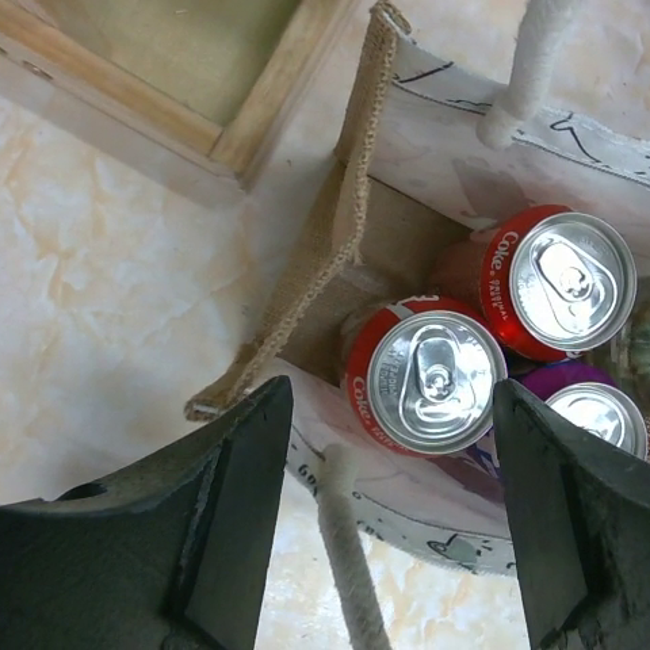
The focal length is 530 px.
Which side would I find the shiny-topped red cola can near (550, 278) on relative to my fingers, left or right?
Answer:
Right.
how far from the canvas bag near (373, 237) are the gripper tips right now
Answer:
16.9 centimeters.
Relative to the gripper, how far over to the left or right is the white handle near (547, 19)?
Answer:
Right by 3.0 centimeters.
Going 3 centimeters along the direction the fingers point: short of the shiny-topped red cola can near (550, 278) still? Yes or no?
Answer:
Yes.
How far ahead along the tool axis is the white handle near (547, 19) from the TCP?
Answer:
3.4 centimeters.
